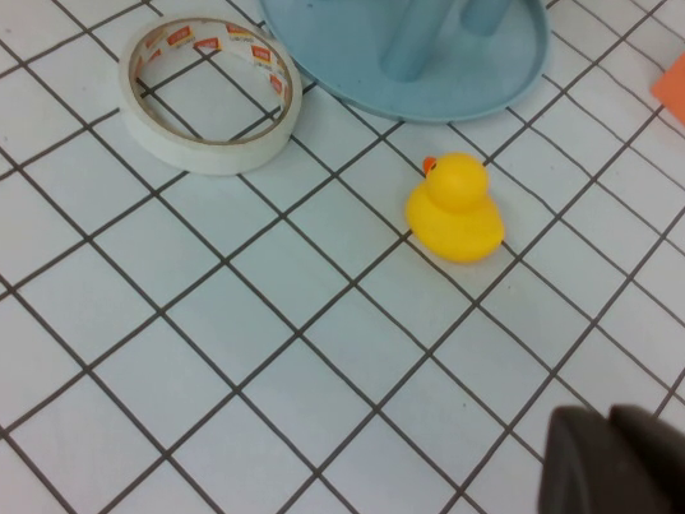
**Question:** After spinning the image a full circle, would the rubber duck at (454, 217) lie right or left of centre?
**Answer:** right

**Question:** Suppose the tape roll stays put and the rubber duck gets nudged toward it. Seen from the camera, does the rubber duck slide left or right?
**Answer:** left

